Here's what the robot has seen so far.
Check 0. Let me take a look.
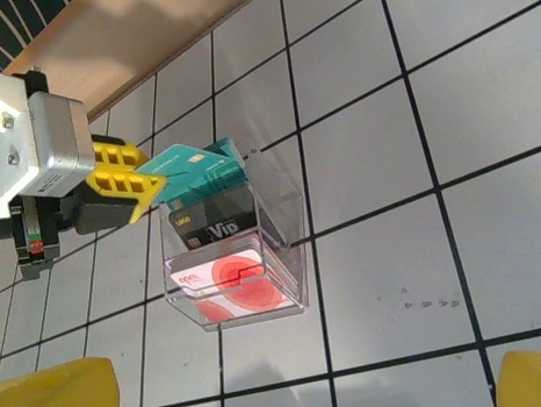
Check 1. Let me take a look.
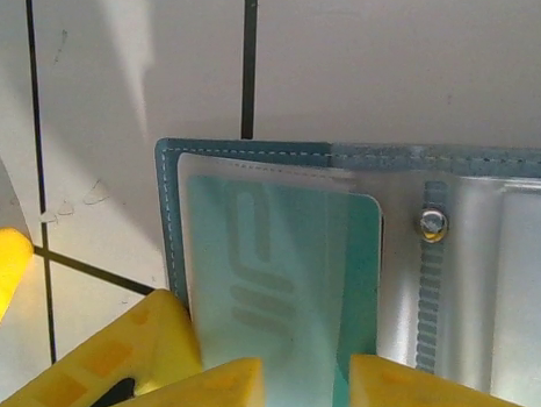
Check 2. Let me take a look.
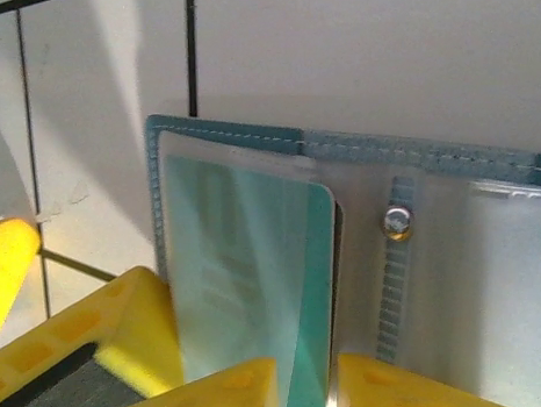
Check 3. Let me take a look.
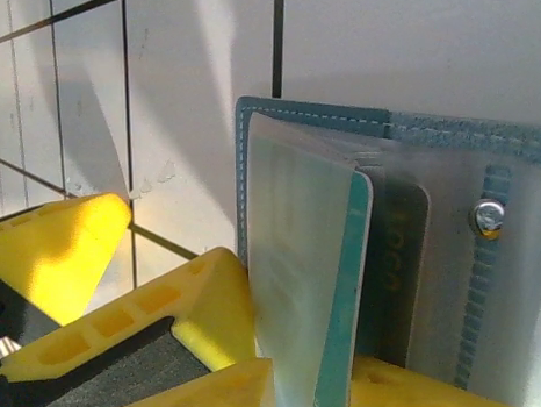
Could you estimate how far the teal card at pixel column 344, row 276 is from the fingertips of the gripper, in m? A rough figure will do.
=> 0.03 meters
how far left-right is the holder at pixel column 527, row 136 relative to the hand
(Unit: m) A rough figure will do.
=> right: 0.04 meters
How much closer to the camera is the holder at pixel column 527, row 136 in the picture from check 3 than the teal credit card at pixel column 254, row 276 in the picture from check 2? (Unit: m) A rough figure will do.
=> 0.03 meters
